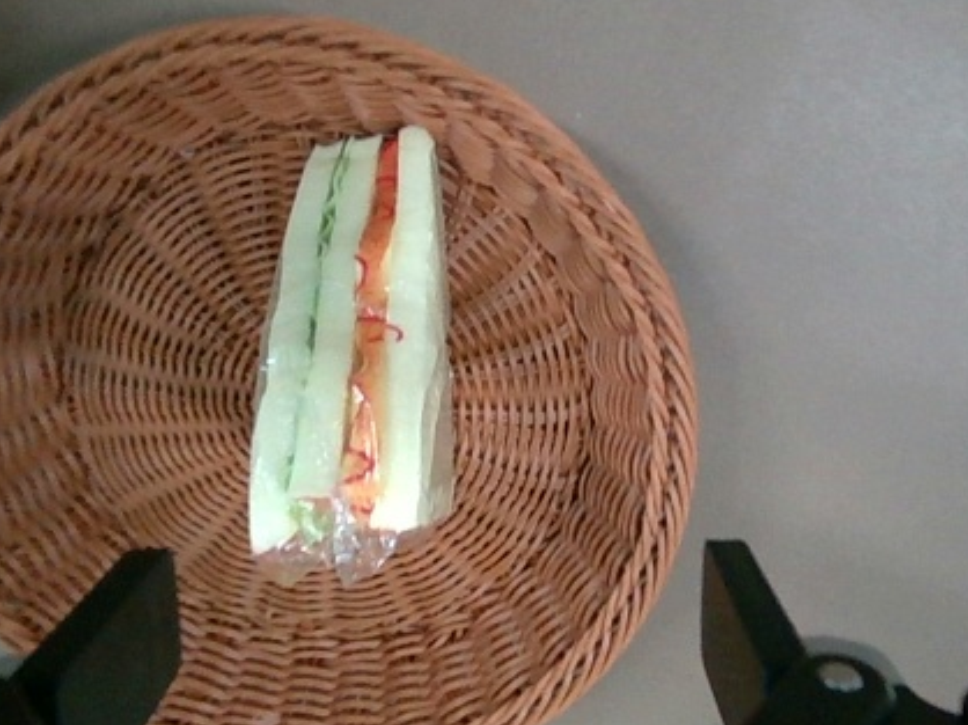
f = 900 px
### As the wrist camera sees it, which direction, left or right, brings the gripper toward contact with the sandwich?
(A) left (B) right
(A) left

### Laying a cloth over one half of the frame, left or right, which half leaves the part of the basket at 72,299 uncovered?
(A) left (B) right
(B) right

